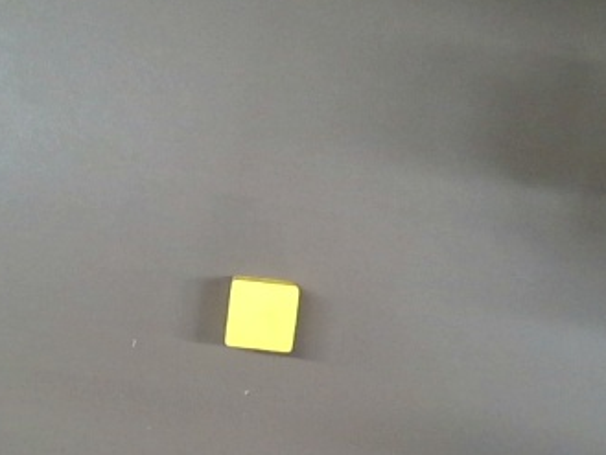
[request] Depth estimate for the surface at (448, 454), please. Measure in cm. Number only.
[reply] 57.7
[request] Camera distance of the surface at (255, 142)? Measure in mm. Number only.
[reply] 564
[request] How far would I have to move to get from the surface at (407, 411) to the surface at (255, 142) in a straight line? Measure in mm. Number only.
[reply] 246
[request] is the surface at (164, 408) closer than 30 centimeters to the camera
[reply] No.
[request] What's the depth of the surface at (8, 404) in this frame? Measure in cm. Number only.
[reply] 54.4
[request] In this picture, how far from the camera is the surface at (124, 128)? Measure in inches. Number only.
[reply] 21.8
